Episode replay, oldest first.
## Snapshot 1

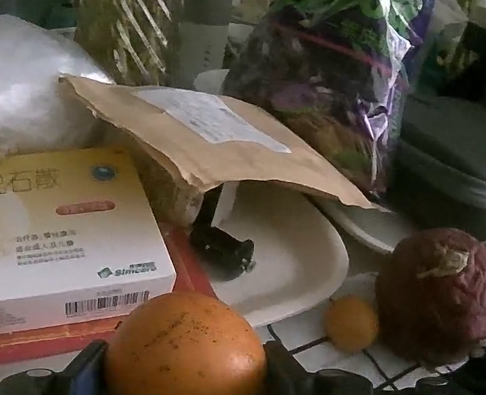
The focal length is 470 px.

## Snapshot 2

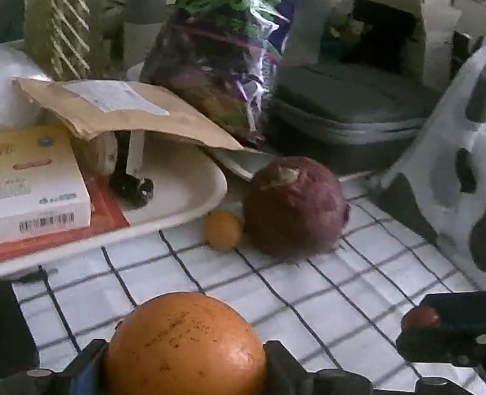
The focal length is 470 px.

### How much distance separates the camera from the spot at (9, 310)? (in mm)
255

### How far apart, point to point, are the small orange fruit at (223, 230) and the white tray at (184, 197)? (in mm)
62

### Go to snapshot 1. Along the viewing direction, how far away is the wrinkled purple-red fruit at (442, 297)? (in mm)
217

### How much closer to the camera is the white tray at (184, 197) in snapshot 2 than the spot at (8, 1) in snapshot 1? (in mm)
150

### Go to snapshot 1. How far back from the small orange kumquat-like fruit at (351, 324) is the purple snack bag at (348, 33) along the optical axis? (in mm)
63

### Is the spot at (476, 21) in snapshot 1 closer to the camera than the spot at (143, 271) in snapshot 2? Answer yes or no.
No

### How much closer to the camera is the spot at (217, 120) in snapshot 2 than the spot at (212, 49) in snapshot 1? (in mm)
208

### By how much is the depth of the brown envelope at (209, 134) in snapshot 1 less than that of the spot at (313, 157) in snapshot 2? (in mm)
211

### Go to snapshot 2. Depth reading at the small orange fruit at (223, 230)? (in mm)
341

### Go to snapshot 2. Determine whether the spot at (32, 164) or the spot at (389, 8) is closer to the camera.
spot at (32, 164)

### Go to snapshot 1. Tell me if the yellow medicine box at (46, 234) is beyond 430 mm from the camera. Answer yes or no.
No

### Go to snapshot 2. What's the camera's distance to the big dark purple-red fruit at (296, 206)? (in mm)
321

